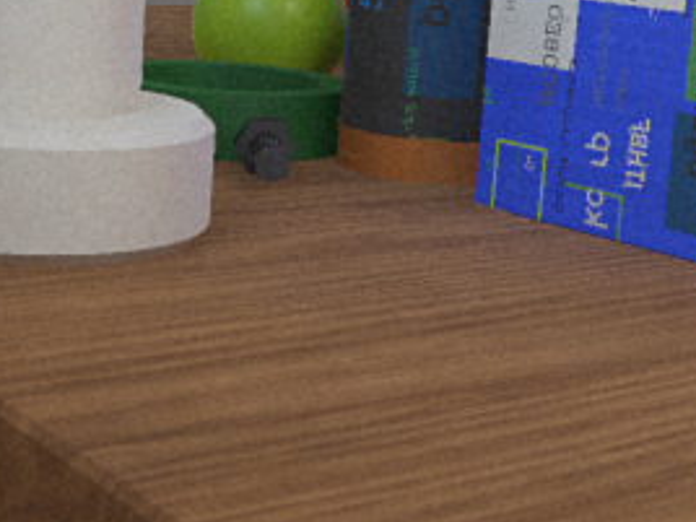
I want to know how far the bolt at x=266, y=146 is from the camera.
Options: 11.9 centimetres | 5.7 centimetres | 52.8 centimetres | 25.1 centimetres
Answer: 52.8 centimetres
Tell me the distance between the camera and pixel x=45, y=183.
Options: 40.4 centimetres | 85.5 centimetres | 19.1 centimetres | 9.0 centimetres
Answer: 40.4 centimetres
what is distance between pixel x=276, y=494 and the bolt at x=266, y=146
Options: 12.9 centimetres | 26.2 centimetres
Answer: 26.2 centimetres
Depth comparison between pixel x=211, y=455 and pixel x=663, y=58: which is farther?
Options: pixel x=663, y=58 | pixel x=211, y=455
Answer: pixel x=663, y=58
